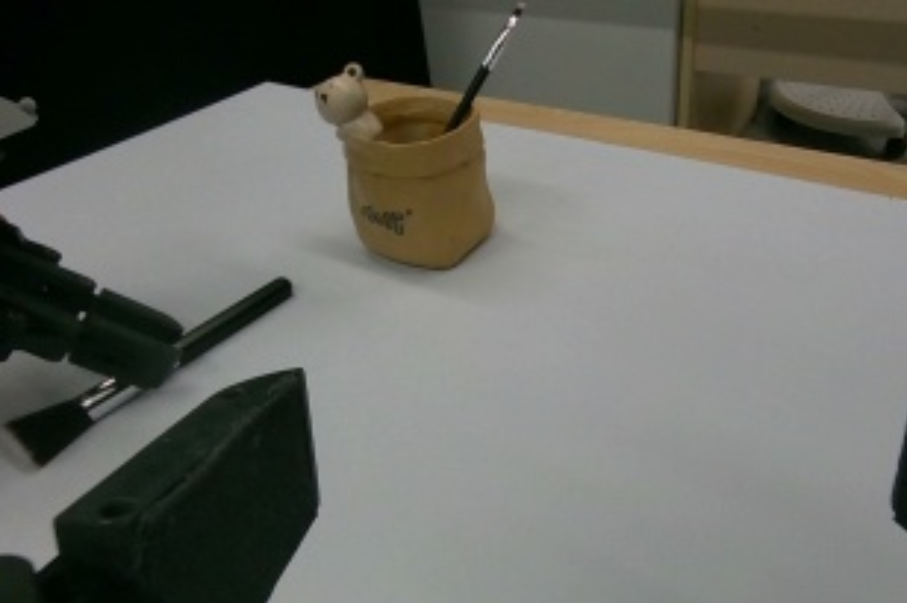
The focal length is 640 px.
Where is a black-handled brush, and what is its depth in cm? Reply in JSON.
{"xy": [42, 433], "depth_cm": 27.6}
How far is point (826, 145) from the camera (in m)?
1.849
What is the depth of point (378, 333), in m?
0.330
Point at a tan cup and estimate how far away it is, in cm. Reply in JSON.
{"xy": [419, 195], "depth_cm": 34.0}
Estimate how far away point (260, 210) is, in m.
0.447
